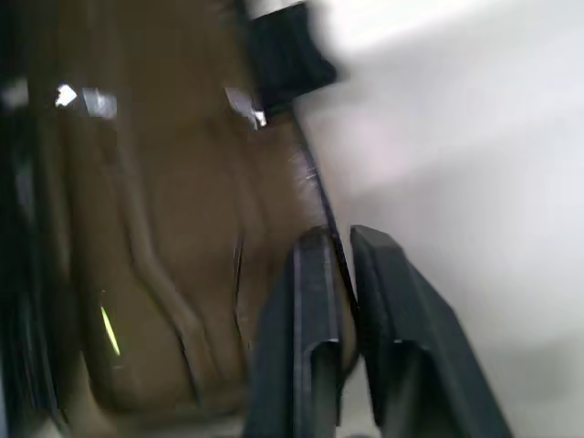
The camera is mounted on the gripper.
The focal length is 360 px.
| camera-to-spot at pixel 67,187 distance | 10.4 cm |
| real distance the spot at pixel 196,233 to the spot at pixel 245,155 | 2.6 cm |
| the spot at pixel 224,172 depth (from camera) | 10.5 cm |
